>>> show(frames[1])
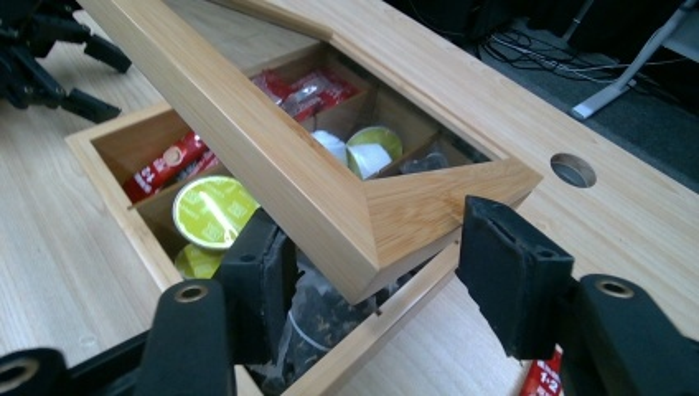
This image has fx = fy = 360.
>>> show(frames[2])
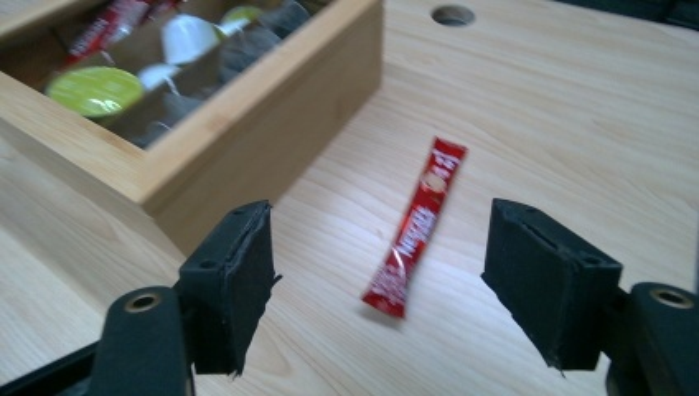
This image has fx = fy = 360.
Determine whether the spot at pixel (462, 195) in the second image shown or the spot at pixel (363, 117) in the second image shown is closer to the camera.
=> The spot at pixel (462, 195) in the second image shown
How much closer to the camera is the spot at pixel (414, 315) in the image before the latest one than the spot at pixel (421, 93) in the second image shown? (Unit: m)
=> 0.064 meters
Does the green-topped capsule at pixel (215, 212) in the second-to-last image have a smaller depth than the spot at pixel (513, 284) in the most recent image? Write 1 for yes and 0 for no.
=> 0
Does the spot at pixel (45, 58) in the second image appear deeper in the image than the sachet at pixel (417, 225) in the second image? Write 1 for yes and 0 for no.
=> 1
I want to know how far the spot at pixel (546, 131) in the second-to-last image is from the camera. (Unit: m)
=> About 0.419 meters
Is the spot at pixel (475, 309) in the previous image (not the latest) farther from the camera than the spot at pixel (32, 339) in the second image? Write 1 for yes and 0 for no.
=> 1
